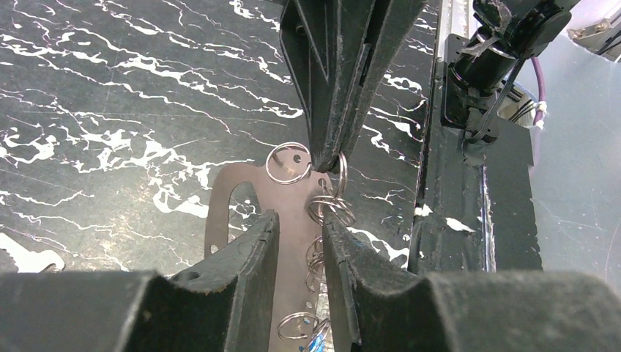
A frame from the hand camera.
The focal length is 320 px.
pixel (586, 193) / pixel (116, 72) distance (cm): 53.1
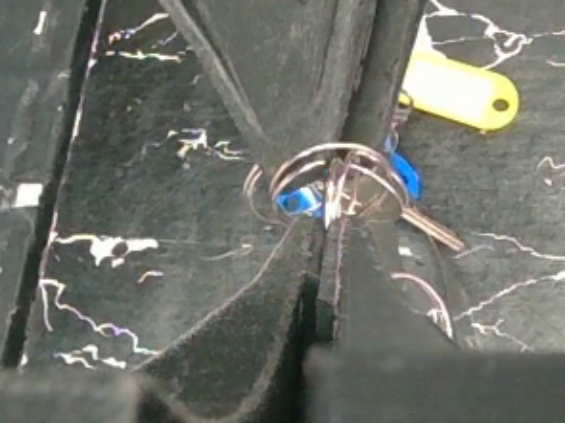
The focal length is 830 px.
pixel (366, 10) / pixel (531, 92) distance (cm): 17.1
